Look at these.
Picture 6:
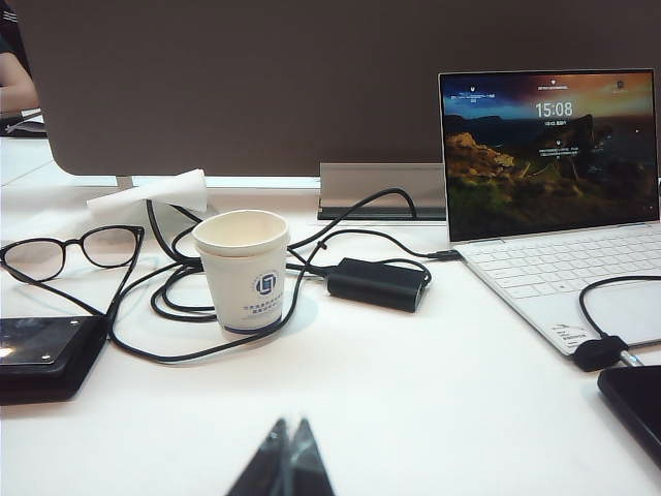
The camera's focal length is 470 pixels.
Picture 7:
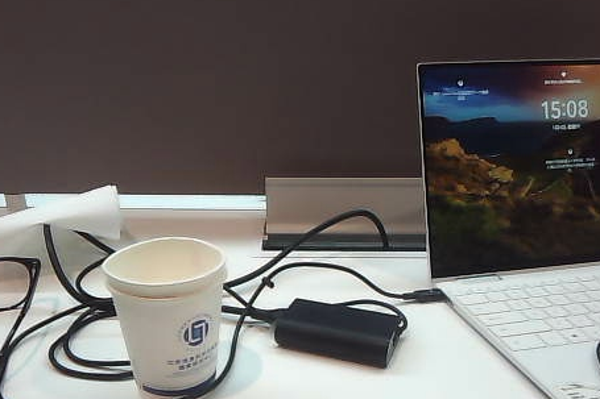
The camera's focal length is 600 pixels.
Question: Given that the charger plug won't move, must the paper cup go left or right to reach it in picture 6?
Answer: Right

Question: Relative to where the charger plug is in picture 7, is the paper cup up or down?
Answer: Up

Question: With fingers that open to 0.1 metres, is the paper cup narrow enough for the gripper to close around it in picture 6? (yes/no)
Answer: Yes

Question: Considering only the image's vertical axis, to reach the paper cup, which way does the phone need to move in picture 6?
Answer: Up

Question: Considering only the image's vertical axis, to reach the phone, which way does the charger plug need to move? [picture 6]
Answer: Down

